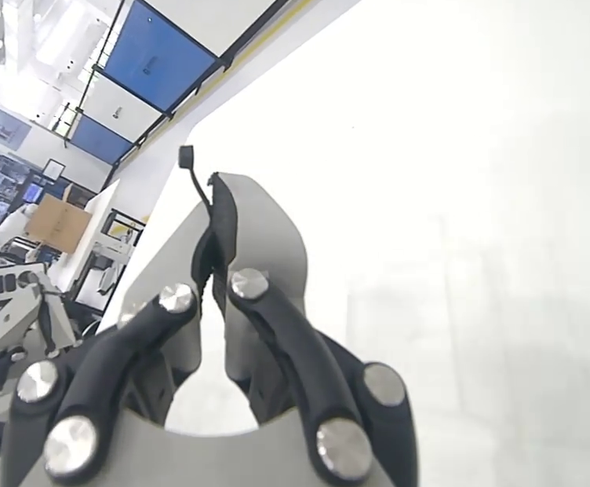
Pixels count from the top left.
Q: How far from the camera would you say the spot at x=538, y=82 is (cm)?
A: 24.6 centimeters
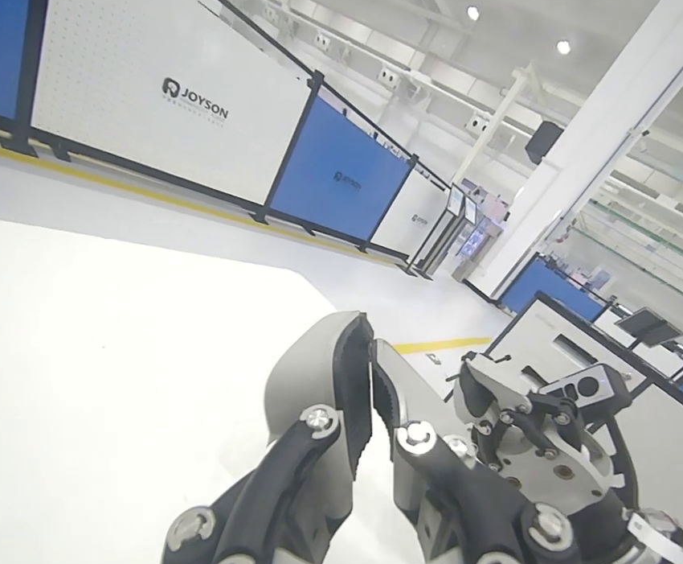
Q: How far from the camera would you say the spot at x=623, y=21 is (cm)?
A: 372.0 centimeters
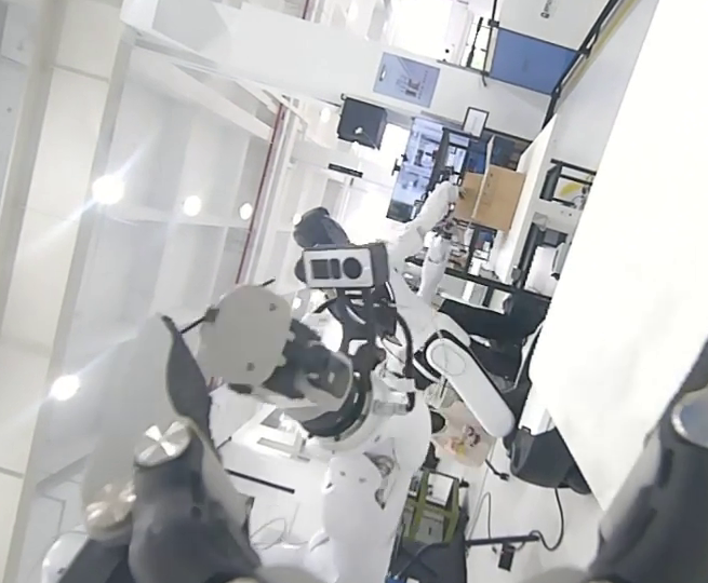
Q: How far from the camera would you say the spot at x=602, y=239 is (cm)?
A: 54.3 centimeters
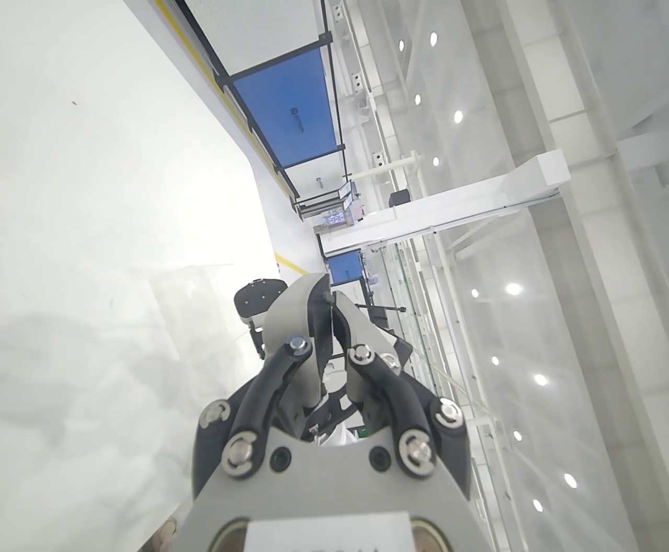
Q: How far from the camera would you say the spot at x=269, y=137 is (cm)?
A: 260.0 centimeters
